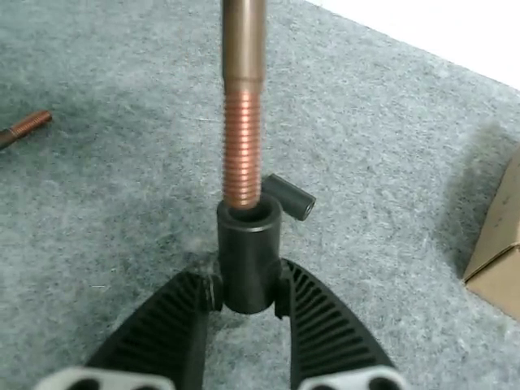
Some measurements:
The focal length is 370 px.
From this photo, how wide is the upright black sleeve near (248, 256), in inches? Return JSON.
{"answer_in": 0.7}
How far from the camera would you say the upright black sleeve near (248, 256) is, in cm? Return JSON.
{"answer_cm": 10.4}
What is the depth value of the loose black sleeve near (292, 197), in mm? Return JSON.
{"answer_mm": 235}
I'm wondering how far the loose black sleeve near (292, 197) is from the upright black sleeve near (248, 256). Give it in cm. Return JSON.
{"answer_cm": 13.4}
